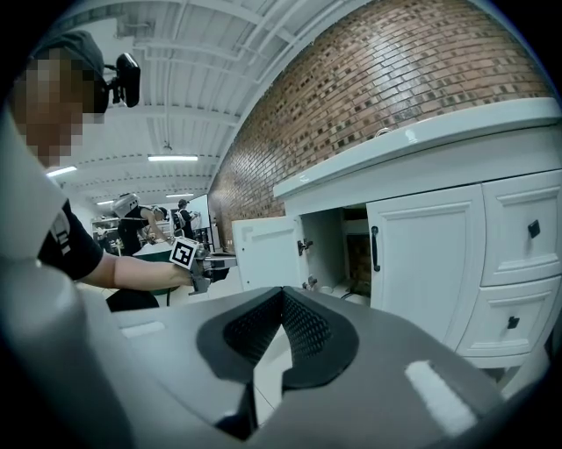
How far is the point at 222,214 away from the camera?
3500 millimetres

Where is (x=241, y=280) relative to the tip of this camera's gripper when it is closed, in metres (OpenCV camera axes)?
(-0.108, 0.114, 0.251)

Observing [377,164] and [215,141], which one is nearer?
[377,164]

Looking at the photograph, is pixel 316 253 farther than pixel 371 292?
Yes

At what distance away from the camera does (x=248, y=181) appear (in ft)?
6.76

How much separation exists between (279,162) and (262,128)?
74.3cm

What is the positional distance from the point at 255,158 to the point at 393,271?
77.68 inches

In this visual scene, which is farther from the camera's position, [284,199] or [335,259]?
[335,259]

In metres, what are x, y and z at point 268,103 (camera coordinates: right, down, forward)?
(-0.183, -1.611, 1.439)

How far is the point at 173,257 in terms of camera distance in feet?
0.93

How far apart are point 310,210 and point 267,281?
0.29 metres

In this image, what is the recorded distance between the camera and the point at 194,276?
298 mm

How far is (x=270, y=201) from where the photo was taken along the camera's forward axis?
63.08 inches

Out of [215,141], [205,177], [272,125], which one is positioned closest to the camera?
[272,125]

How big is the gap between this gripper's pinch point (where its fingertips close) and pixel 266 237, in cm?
33.8

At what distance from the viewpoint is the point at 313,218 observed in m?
0.62

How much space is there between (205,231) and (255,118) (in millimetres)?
3023

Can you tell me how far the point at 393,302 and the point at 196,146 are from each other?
424.5cm

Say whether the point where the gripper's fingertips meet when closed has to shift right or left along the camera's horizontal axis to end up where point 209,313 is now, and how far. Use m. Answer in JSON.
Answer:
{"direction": "left", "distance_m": 0.029}

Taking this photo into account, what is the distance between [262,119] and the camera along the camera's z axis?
1.58 meters

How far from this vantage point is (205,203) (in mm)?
3277

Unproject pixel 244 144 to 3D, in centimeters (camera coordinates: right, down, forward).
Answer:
(-66.1, -139.4, 211.4)

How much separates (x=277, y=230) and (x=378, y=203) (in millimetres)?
326

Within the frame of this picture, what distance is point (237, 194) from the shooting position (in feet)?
8.10

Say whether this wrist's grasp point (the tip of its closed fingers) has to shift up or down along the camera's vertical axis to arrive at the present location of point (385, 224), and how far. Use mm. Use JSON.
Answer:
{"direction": "up", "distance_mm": 49}

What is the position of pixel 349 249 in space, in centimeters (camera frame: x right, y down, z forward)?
(44.5, 17.9, 81.3)

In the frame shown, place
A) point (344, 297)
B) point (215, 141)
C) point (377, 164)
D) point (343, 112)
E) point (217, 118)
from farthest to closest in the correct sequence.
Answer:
point (215, 141), point (217, 118), point (343, 112), point (344, 297), point (377, 164)
